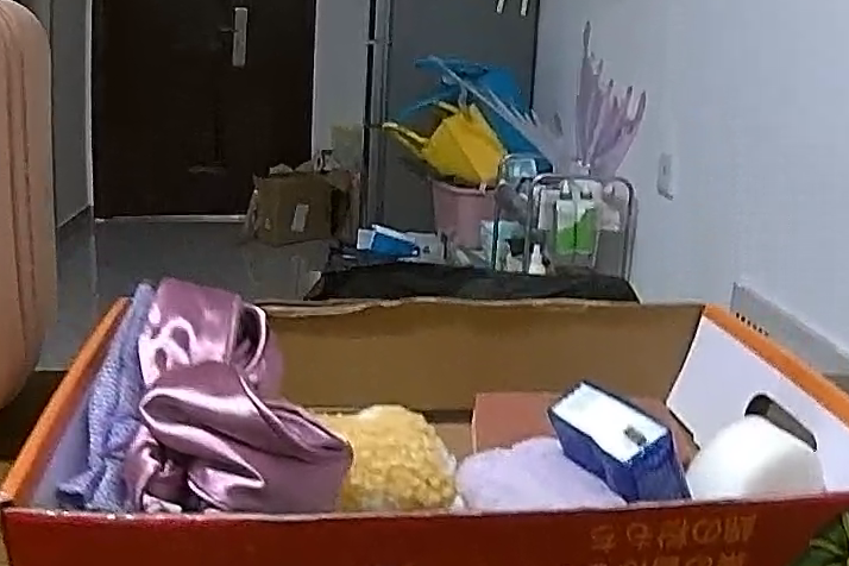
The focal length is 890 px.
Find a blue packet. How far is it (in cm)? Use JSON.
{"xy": [616, 438], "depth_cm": 31.9}
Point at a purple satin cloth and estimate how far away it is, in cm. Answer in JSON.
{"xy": [218, 414], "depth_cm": 26.4}
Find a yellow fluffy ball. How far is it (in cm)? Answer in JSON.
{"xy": [396, 456], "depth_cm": 34.5}
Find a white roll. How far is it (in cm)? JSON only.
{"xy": [753, 456], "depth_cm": 34.0}
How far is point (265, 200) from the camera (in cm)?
407.8
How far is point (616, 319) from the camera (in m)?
0.488
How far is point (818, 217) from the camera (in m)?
1.237
